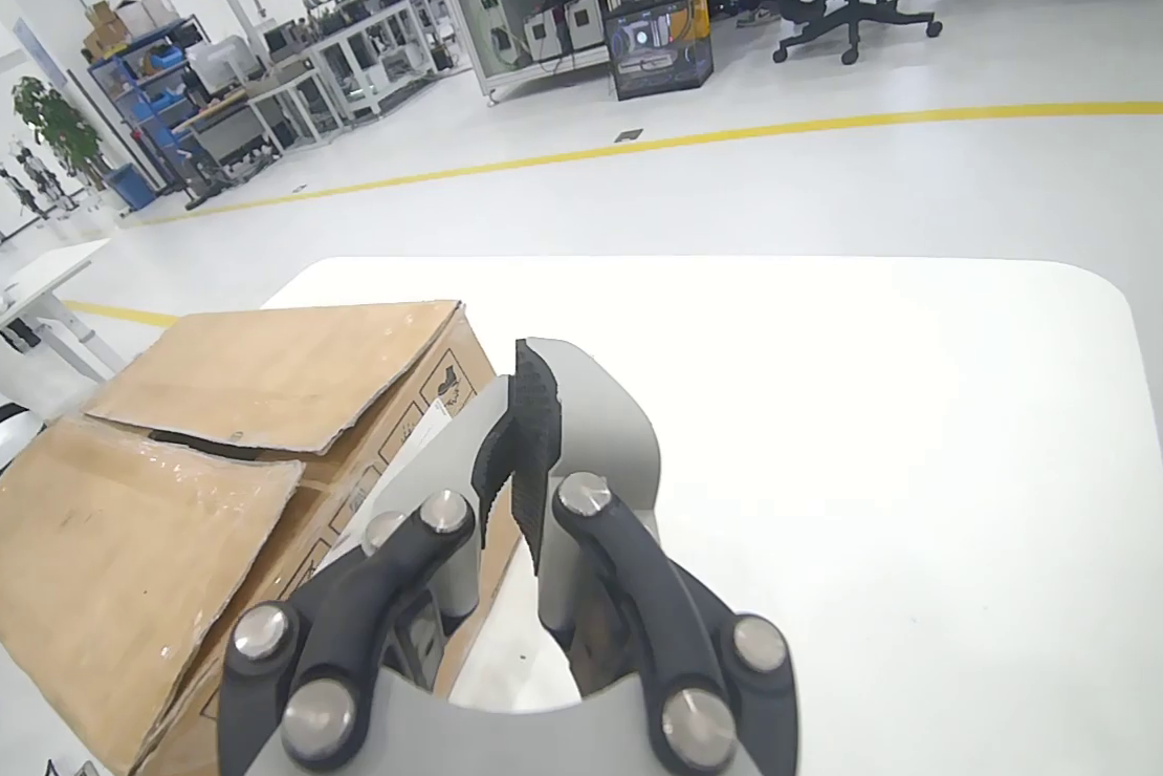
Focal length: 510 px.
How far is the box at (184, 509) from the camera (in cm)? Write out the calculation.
Physical size ≈ 23.6 cm
Opposite edges: (56, 708), (315, 309)
Size in pixels = sqrt((315 - 56)^2 + (708 - 309)^2) = 476 px
Depth = focal length * physical size / size in pixels = 510 * 23.6 / 476 = 25.3 cm
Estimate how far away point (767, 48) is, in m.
2.550
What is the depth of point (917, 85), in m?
1.806
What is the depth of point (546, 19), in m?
2.981
